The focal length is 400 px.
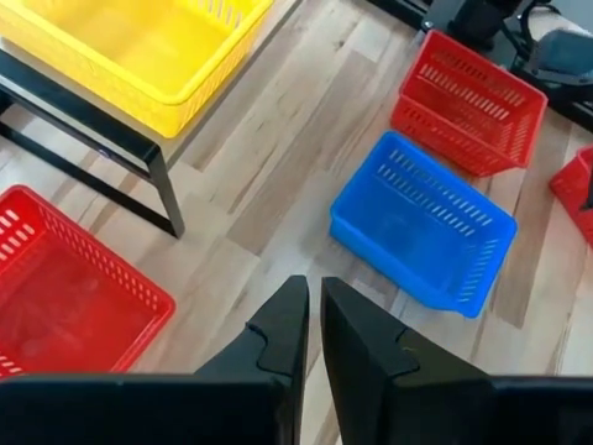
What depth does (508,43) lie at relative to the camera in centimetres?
51.7

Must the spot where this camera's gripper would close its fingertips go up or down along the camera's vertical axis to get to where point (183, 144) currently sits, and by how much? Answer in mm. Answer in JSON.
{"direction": "up", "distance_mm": 68}

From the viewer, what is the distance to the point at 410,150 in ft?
1.28

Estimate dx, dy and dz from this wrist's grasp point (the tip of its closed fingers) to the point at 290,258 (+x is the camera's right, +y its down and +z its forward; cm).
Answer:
(-1.2, 1.5, 27.1)

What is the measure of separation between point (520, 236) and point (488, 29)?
25.8 centimetres

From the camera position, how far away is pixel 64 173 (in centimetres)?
35.8

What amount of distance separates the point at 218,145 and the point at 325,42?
200 mm

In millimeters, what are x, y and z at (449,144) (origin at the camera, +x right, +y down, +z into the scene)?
(166, -86, 442)

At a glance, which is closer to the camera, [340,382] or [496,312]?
[340,382]

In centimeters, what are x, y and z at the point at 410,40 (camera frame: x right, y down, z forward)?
(14.9, -23.8, 52.6)

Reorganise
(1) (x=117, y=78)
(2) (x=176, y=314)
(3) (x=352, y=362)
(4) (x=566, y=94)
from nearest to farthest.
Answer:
(3) (x=352, y=362) < (1) (x=117, y=78) < (2) (x=176, y=314) < (4) (x=566, y=94)

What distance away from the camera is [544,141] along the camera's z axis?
1.692 feet

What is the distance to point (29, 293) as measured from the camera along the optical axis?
315mm

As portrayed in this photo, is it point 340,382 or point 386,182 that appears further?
point 386,182

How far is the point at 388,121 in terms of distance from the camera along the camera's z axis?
468 mm

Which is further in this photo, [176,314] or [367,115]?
[367,115]

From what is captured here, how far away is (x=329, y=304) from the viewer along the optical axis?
0.301 feet

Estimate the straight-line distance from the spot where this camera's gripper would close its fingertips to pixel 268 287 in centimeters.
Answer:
26.1

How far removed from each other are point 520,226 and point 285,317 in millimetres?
458

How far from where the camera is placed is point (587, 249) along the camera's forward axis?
1.538 feet

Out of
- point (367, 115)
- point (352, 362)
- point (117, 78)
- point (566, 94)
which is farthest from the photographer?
point (566, 94)

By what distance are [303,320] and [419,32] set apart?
1.800 ft

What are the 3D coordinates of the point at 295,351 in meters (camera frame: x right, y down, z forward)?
(0.000, 0.021, 0.065)

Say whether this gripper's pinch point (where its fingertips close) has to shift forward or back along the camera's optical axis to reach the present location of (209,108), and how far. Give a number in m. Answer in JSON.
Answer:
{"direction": "forward", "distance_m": 0.141}

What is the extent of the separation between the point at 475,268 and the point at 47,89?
1.207ft

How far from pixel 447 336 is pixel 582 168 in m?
0.24

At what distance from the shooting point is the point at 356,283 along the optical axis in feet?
1.27
